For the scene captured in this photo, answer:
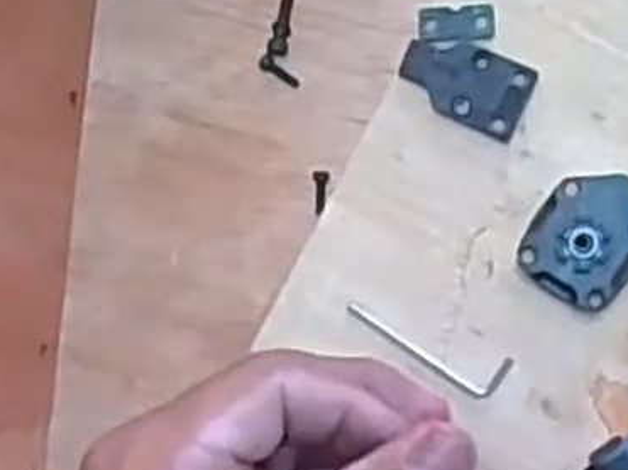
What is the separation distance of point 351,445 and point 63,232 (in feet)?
0.81

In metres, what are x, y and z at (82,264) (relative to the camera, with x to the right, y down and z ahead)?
(-0.095, 0.013, 0.526)

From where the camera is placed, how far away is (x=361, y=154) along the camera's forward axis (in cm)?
50.0

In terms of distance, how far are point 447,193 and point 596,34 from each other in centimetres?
8.6

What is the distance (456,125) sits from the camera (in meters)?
0.49

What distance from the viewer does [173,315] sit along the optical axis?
0.52 meters

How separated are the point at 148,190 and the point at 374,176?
97 mm

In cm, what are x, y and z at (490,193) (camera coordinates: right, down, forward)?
(7.1, -1.6, 48.6)

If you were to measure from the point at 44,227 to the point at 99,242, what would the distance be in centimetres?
2.9

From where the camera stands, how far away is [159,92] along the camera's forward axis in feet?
1.72

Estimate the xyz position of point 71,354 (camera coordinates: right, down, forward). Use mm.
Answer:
(-99, 50, 520)

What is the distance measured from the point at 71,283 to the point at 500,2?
0.693 ft

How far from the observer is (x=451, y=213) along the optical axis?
19.17 inches

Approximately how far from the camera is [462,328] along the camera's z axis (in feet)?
1.59

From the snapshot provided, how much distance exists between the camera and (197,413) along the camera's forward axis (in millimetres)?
288

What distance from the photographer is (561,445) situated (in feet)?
1.55

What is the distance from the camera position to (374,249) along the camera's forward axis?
1.612ft

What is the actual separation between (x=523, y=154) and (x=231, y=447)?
0.24 metres
